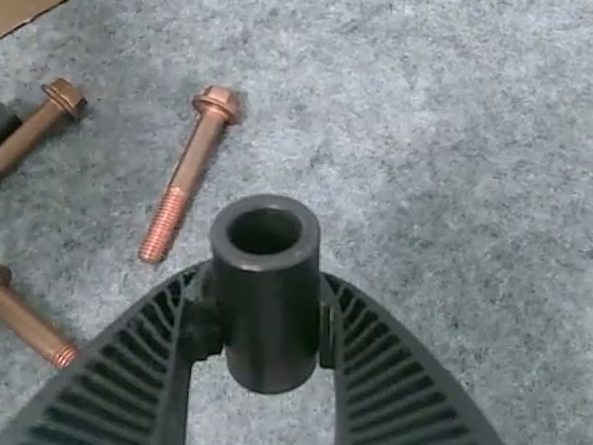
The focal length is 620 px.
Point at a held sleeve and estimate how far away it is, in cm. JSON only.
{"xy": [263, 287], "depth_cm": 10.8}
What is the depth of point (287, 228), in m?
0.12
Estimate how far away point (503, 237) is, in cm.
23.6
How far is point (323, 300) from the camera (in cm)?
12.1
